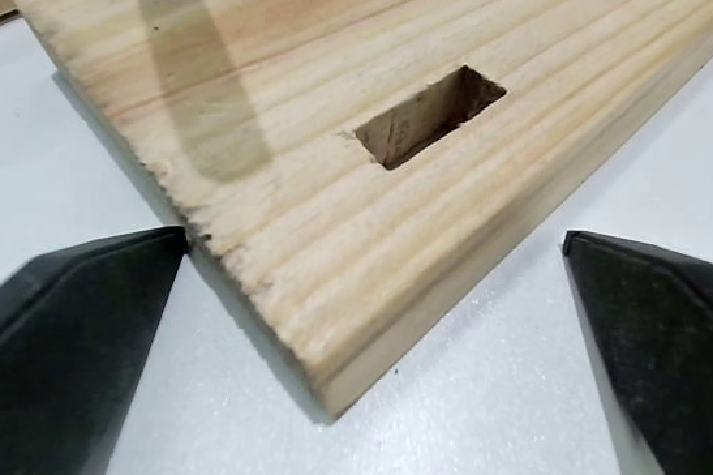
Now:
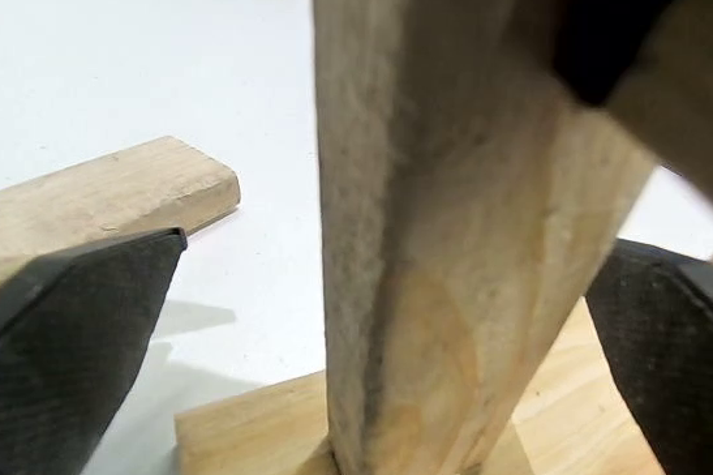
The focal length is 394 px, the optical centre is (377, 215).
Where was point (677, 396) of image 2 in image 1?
on the gripper
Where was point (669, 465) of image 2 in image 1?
on the gripper
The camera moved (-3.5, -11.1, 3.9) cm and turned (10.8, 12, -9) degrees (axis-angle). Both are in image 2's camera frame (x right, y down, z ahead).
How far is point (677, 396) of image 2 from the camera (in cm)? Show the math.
In image 1: it moves with the camera, so can't triangulate
Depth by eye: about 6.3 cm
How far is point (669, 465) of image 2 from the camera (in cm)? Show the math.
In image 1: it moves with the camera, so can't triangulate
Depth by eye: about 6.5 cm
